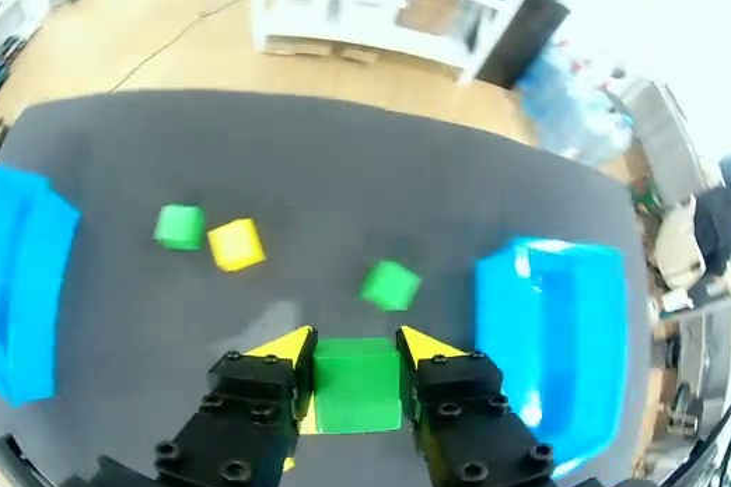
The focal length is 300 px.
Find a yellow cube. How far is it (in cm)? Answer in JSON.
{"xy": [234, 241], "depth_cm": 21.3}
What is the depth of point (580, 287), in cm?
28.4
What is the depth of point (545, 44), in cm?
113.4
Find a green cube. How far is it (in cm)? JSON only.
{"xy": [390, 286], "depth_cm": 22.5}
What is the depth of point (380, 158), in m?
0.296
